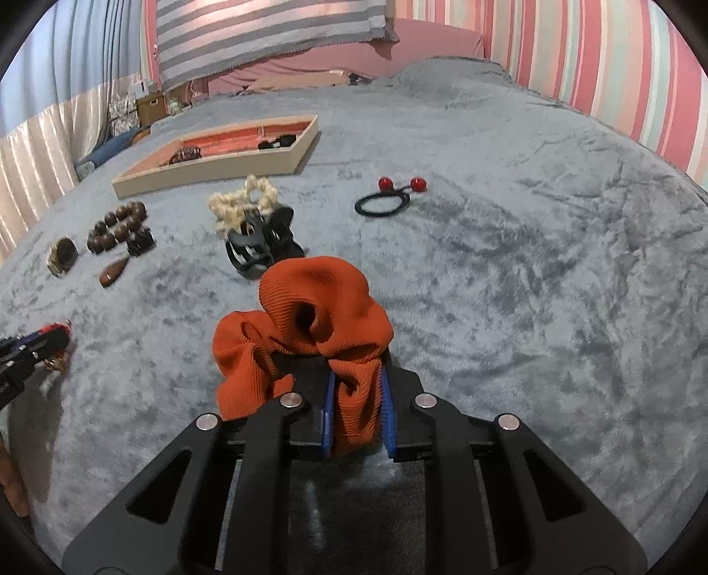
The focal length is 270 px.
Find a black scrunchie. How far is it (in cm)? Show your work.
Location: (402, 194)
Edge pixels: (354, 207), (410, 201)
Size in the image = √((410 - 354)² + (207 - 201)²) = 56 px
Physical size ≈ 5.2 cm
Distance = focal length · physical size / size in the image = 270 · 5.2 / 56 = 25.1 cm
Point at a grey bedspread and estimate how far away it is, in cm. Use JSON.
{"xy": [542, 288], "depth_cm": 18.1}
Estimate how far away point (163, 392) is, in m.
0.120
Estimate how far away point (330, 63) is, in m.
1.395
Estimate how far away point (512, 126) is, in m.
0.396
